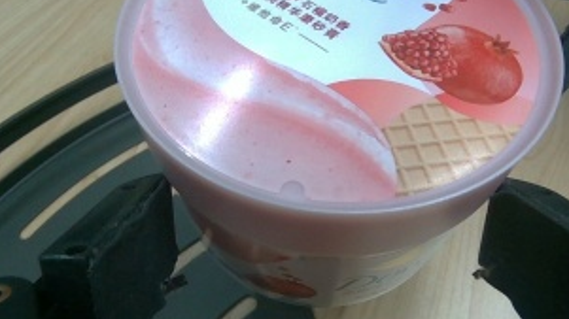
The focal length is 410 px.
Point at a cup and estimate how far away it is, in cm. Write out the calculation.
Position in the image: (343, 83)
Endpoints: (144, 132), (543, 132)
Span in pixels = 543 - 144 = 399 px
True span ~ 6.9 cm
Depth = focal length * true span / span in pixels = 410 * 6.9 / 399 = 7.1 cm
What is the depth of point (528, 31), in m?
0.081
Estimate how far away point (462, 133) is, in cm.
6.9
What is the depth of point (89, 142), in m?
0.251
